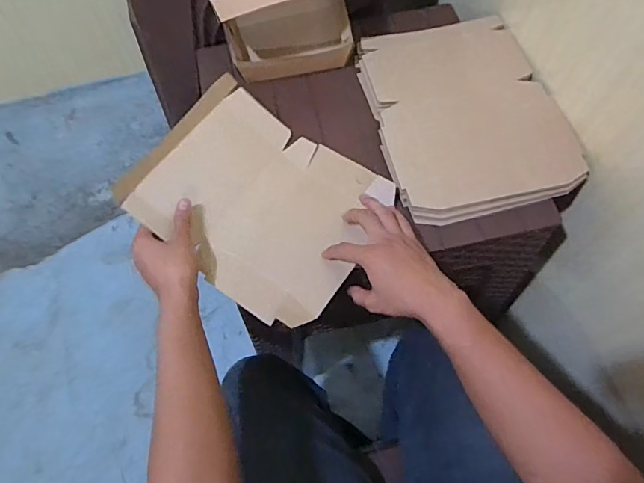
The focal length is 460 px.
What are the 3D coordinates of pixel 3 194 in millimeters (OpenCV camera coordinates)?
(-957, -143, 1390)

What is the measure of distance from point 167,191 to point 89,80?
48.42 inches

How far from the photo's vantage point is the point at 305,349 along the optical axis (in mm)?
1168

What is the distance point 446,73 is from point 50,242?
46.88 inches

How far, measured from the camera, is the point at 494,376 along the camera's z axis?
0.449 m

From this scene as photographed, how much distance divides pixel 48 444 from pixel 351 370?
74.7 centimetres

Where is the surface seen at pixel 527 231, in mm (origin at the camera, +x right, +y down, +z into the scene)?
(280, -14, 628)

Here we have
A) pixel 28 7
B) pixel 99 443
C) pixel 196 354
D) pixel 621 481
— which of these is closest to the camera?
pixel 621 481

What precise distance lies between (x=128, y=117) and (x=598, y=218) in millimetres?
1364

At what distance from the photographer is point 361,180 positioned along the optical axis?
0.649m

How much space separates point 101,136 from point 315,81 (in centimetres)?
101.2

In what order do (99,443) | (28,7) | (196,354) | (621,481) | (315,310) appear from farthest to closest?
(28,7), (99,443), (315,310), (196,354), (621,481)

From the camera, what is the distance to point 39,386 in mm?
1176

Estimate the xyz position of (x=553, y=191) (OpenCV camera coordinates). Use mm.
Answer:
(311, -68, 623)

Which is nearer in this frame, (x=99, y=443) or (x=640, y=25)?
(x=640, y=25)

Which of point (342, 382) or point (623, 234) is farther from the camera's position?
point (342, 382)

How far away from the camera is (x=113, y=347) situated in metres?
1.172

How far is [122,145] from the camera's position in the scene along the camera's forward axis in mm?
1443

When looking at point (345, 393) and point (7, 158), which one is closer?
point (345, 393)

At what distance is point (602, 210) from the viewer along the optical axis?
0.646m

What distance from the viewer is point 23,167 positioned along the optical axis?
144.1 centimetres

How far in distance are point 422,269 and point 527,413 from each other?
171mm

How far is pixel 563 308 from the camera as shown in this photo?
77.8 centimetres
